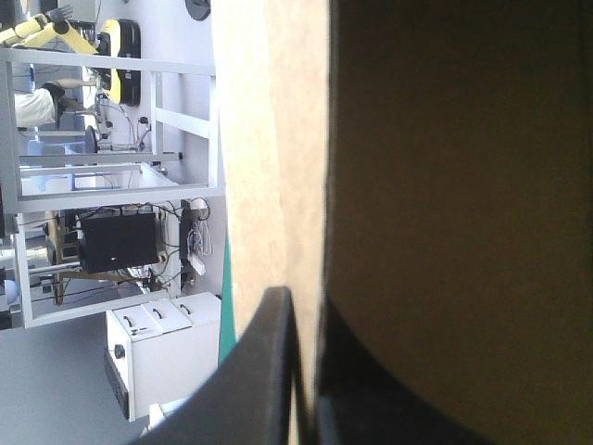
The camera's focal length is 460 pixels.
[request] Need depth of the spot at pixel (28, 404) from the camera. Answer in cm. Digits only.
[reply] 266.2
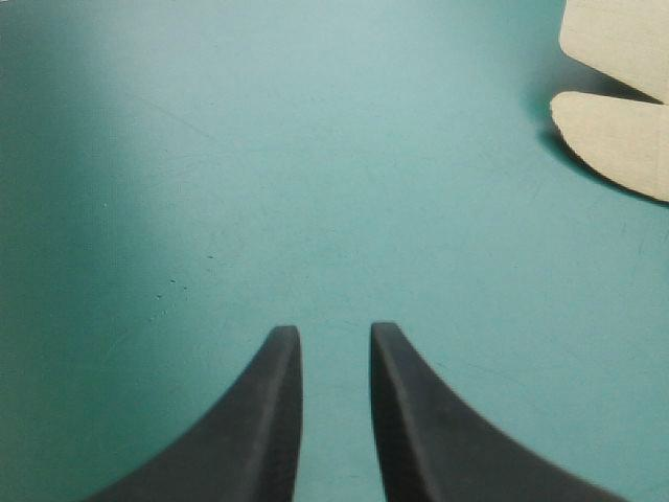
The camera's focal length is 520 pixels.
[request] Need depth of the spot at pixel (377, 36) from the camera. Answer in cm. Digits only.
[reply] 55.6
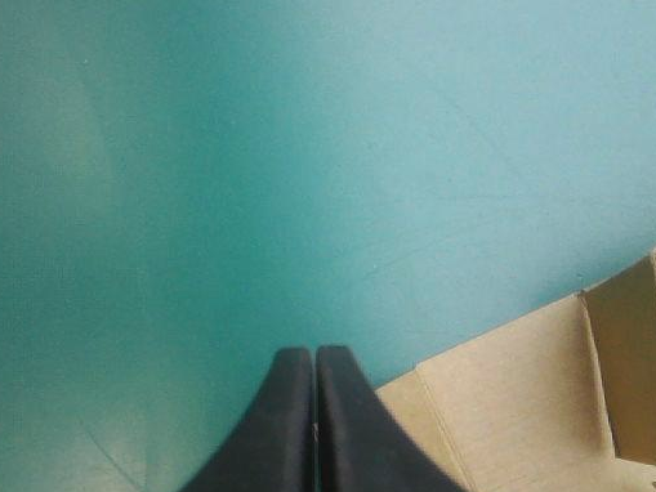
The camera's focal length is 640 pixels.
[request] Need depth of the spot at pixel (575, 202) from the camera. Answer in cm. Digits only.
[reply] 38.6
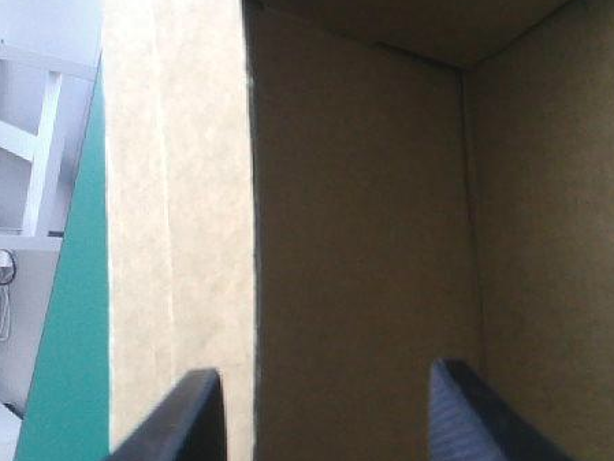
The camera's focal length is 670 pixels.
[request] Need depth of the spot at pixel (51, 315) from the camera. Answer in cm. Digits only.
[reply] 65.4
